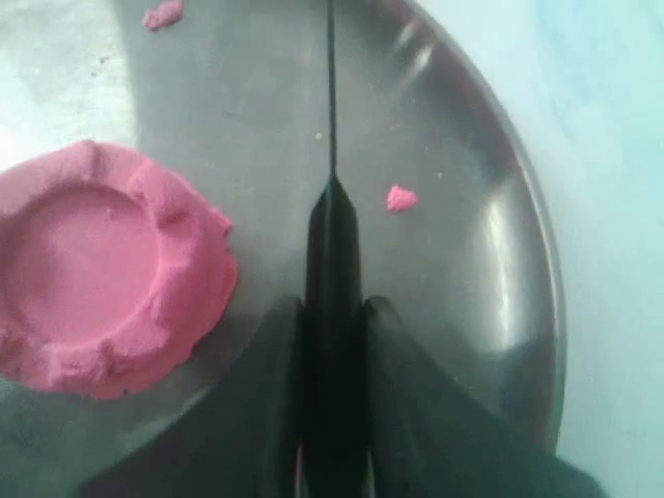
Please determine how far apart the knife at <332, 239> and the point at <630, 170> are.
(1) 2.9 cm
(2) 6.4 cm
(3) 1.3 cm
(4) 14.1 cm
4
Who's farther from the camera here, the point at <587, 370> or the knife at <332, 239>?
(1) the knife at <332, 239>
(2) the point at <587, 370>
2
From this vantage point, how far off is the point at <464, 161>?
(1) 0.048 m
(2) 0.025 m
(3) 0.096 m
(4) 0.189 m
4
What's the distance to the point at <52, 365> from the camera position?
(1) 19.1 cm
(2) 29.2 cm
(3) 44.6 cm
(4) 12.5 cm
4
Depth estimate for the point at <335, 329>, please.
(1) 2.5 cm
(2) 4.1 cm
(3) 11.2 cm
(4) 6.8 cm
3
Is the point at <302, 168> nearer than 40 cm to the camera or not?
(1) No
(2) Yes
2
